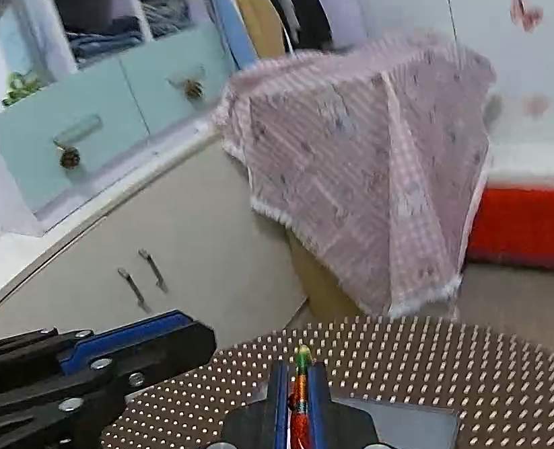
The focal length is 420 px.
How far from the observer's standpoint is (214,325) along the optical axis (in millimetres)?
1101

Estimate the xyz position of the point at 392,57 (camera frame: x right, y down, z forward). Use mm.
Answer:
(289, -435, 981)

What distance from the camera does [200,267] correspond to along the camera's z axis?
1.056 meters

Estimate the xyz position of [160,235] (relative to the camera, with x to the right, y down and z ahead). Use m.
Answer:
(-0.272, 0.022, 0.951)

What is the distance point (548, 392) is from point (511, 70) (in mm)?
1369

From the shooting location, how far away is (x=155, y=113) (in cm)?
102.9

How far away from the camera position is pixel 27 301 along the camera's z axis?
69.5 cm

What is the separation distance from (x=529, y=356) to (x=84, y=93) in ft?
3.176

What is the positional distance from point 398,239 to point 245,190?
0.454 metres

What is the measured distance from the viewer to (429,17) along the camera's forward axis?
51.82 inches

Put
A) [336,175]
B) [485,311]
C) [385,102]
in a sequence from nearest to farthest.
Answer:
[385,102]
[336,175]
[485,311]

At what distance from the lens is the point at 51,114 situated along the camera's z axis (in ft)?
2.646

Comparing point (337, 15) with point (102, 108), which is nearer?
point (102, 108)

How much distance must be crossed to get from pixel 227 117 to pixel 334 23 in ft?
2.238

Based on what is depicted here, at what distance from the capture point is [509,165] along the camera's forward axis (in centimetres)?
122.3

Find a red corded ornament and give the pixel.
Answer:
(304, 425)

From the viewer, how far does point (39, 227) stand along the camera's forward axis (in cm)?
81.4

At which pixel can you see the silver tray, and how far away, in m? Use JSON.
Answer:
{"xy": [421, 425], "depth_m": 0.213}

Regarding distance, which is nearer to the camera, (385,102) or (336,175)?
(385,102)
